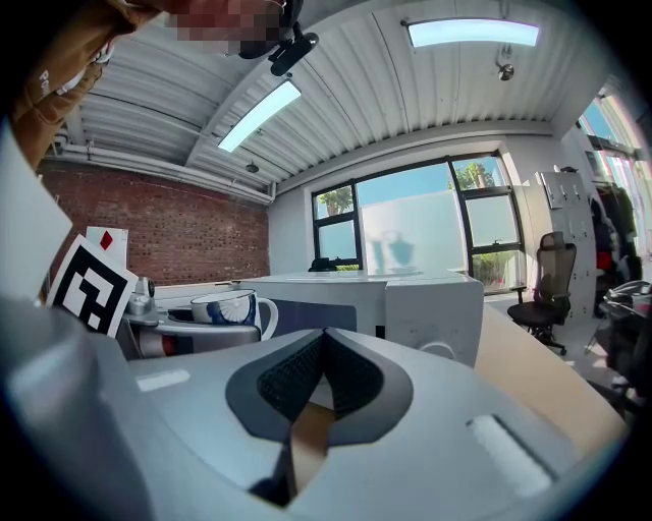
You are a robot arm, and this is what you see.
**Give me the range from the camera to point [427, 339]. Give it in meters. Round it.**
0.13

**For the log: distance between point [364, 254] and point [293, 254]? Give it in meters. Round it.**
1.37

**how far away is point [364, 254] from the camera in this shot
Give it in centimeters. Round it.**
257

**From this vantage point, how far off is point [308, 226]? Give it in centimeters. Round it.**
294

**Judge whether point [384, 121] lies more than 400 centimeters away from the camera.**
No.

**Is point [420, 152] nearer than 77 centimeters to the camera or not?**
No.

